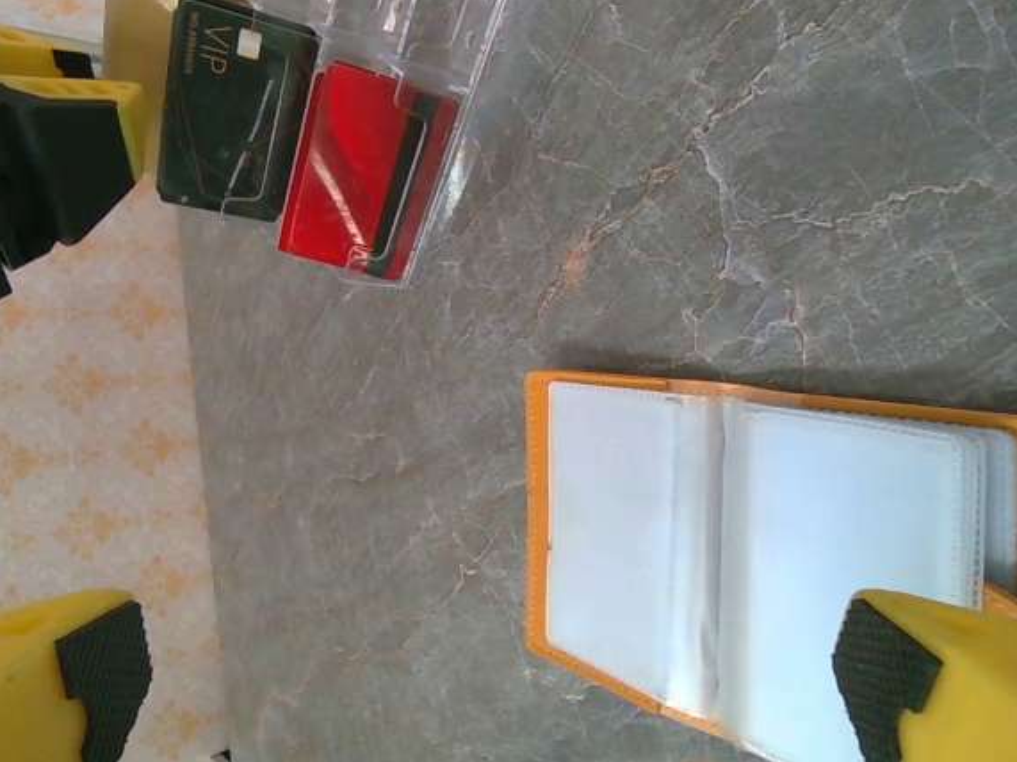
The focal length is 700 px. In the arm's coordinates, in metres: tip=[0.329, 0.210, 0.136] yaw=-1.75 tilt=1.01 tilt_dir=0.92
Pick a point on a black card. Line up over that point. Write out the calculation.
Black card: at (241, 63)
Where the gripper would land: (882, 500)
Error right in the image ≈ -0.224 m
Error up in the image ≈ 0.145 m
Image right, in the arm's axes = (cos(yaw), sin(yaw)) = (cos(-1.75), sin(-1.75)) = (-0.178, -0.984)
Image up, in the arm's axes = (-sin(yaw), cos(yaw)) = (0.984, -0.178)
Move = error right · image right + error up · image up = -0.224 · (-0.178, -0.984) + 0.145 · (0.984, -0.178) = (0.183, 0.195) m
Target = tip + move = (0.329, 0.210) + (0.183, 0.195) = (0.512, 0.405) m
Distance to move = √(0.183² + 0.195²) = 0.267 m
Lined up before the move (within 0.02 m)? 0.267 ≥ 0.02, so no
